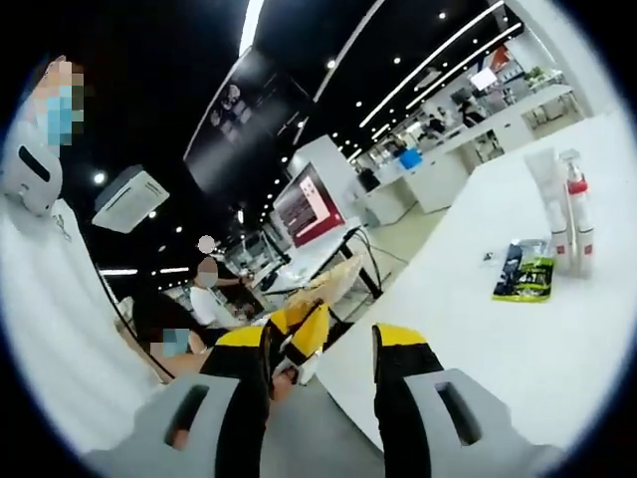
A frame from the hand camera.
Question: Compare pixel x=444, y=300 with pixel x=346, y=199: which one is closer to the camera? Answer in a sentence.
Answer: Pixel x=444, y=300 is in front.

Question: How far does pixel x=467, y=131 lie from the point of view of this shot, in feet? Tell me briefly.
Answer: Maybe 7.3 ft.

Question: quick check: pixel x=199, y=73 or pixel x=459, y=229 closer to cam? Answer in a sentence.
Answer: Pixel x=459, y=229 is nearer.

Question: Which is the far one, pixel x=403, y=181 or pixel x=345, y=228? Tell me briefly.
Answer: Pixel x=403, y=181, by depth.

Question: Work out how far pixel x=346, y=199 is from pixel x=345, y=228. (Unit: feet) Tell me briefly.
Answer: Best guess: 13.0 ft.

